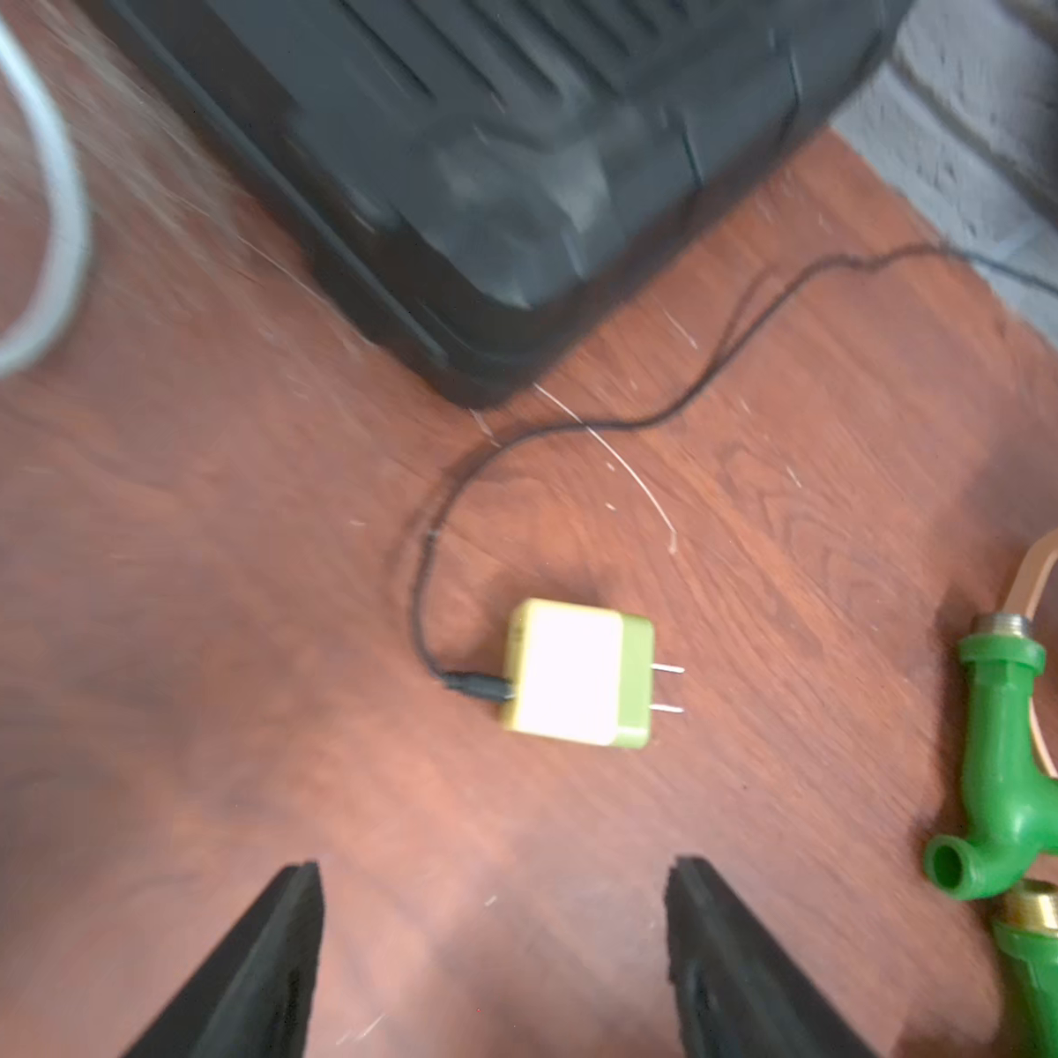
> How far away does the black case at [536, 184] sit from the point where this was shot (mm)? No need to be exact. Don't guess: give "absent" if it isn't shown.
167 millimeters
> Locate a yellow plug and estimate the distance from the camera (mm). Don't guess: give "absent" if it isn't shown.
[583, 673], 201 millimeters
